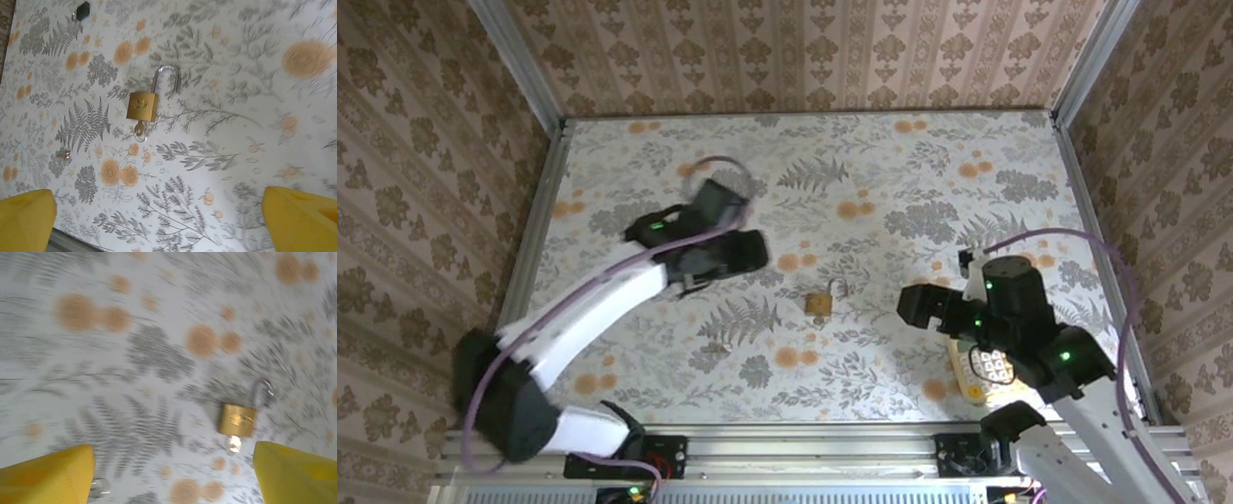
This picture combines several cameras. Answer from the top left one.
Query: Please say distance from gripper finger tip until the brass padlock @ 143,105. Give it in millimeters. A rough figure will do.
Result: 224
